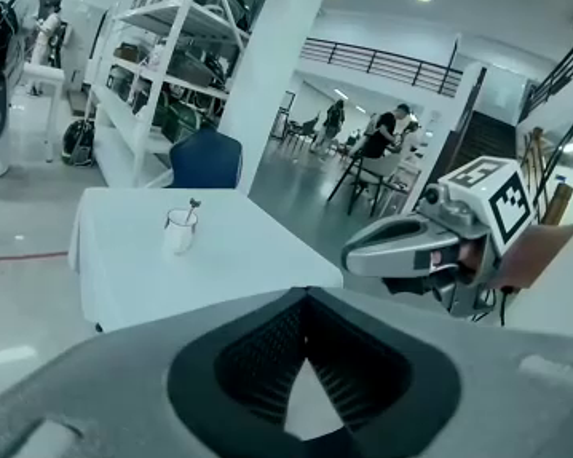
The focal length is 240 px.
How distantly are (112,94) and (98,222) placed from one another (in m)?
2.201

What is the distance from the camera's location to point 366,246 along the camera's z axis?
0.214m

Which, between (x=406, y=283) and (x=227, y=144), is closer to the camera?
(x=406, y=283)

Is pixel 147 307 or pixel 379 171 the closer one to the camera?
pixel 147 307

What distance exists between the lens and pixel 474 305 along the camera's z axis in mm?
218

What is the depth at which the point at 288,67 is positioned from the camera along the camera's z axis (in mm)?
1247

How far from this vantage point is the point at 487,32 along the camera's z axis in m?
3.618

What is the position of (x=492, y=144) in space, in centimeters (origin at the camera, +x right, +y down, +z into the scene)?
(416.5, -150.5, 364.4)

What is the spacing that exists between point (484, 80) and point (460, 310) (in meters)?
7.349

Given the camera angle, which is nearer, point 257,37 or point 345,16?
point 257,37

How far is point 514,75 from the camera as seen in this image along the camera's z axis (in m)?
3.767

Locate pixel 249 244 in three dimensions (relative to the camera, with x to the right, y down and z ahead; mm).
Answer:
(-118, 53, 788)

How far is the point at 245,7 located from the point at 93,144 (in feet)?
6.065

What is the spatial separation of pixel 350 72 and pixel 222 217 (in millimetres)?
6649

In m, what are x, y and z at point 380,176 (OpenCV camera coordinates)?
(1.010, -0.541, 2.414)

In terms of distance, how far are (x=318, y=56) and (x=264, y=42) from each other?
6.547m

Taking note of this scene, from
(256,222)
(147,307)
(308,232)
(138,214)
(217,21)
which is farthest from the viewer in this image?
(308,232)

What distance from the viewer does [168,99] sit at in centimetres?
155.4

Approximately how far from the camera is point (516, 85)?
3830mm

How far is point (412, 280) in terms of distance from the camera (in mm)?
230

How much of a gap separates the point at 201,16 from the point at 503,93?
23.473 ft

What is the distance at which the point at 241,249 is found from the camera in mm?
755

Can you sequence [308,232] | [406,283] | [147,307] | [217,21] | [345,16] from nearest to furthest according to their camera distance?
[406,283]
[147,307]
[217,21]
[308,232]
[345,16]
